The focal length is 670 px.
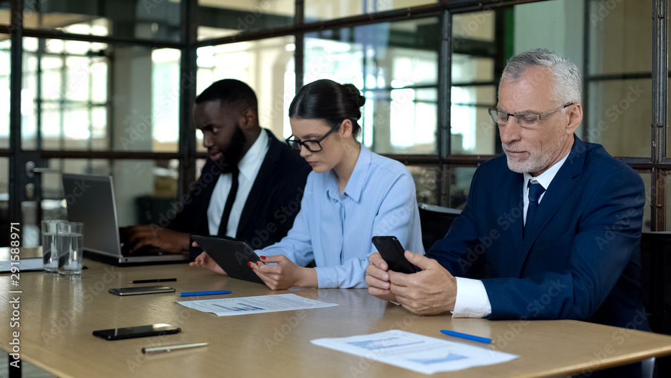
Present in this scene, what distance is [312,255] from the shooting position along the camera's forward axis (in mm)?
2584

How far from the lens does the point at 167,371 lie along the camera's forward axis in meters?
1.14

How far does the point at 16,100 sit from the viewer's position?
15.6 ft

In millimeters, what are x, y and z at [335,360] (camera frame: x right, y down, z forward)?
(1, 308, 1198)

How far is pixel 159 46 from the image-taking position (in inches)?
209

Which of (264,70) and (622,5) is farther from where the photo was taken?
(264,70)

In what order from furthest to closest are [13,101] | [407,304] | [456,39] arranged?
[13,101] → [456,39] → [407,304]

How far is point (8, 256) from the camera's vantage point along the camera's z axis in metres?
2.72

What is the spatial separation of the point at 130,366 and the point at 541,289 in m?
0.95

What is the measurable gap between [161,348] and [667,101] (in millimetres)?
2352

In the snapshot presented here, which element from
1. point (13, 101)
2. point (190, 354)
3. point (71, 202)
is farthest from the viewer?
point (13, 101)

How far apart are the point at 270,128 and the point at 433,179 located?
157cm

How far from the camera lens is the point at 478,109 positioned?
12.3ft

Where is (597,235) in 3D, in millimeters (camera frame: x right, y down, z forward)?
(655, 116, 1671)

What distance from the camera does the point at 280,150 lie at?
3119 mm

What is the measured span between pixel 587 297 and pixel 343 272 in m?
0.75

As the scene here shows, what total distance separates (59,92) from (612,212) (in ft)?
14.3

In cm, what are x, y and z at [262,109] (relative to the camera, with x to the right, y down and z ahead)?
(-54, -59, 495)

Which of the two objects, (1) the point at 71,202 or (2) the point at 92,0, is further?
(2) the point at 92,0

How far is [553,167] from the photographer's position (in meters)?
1.92

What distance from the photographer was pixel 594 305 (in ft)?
5.34

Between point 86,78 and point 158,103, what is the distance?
56 centimetres
